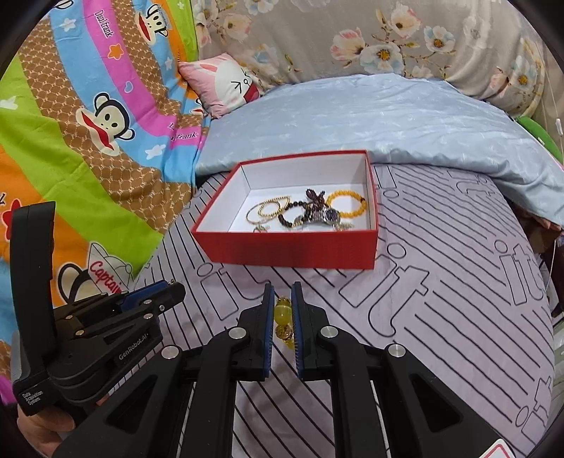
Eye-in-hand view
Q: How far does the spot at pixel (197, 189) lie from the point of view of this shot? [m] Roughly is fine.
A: Roughly 0.52 m.
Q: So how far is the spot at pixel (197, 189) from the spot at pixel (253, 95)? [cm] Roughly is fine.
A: Around 74 cm.
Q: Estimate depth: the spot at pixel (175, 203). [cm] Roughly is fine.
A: Maybe 49 cm.
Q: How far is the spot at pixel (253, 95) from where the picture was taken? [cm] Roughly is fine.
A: About 94 cm.
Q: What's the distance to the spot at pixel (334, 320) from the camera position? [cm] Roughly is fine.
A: Roughly 22 cm.
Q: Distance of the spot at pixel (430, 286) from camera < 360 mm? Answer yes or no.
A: Yes
